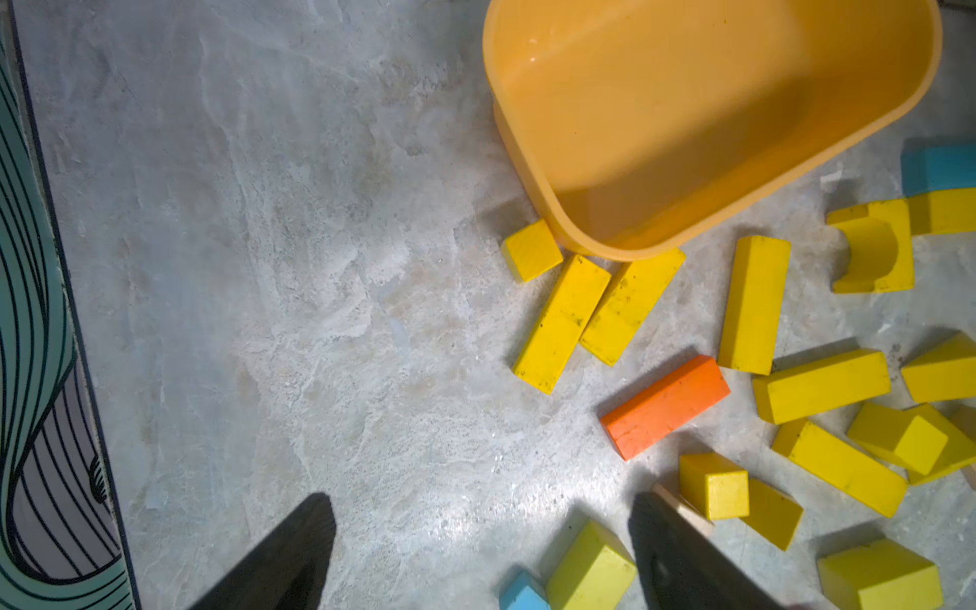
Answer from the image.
Which thirds line could the orange-yellow tub at pixel (x=666, y=107) reach without crossing the centre of the frame: left or right?
Answer: right
To move the yellow bar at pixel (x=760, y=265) toward the middle of the image, do I slide it right or left?
Answer: left
